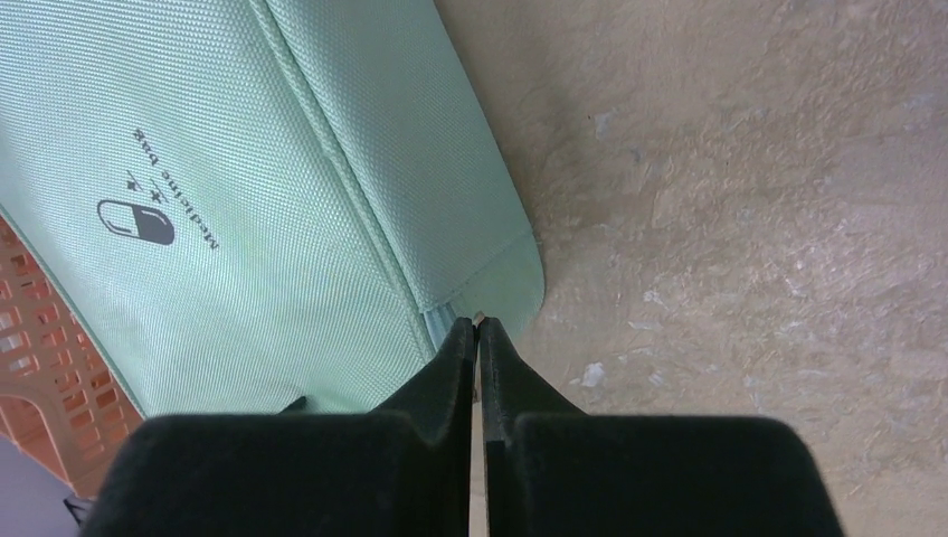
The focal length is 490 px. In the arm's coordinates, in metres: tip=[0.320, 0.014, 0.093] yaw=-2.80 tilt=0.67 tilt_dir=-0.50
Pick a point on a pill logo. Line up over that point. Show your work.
Pill logo: pixel (133, 220)
Spot straight below the gripper: (567, 244)
Error right in the picture: about -0.161 m
Error up in the picture: about 0.015 m
Picture right, in the arm's axes = (cos(yaw), sin(yaw)) = (cos(-2.80), sin(-2.80)) = (-0.942, -0.335)
Picture up, in the arm's axes = (-sin(yaw), cos(yaw)) = (0.335, -0.942)
Move = error right * picture right + error up * picture up = -0.161 * (-0.942, -0.335) + 0.015 * (0.335, -0.942) = (0.157, 0.040) m
New position = tip + move = (0.320, 0.014) + (0.157, 0.040) = (0.477, 0.054) m
Length of the move = sqrt(0.157^2 + 0.040^2) = 0.162 m
Lined up to begin with (within 0.02 m)? 0.162 >= 0.02, so no
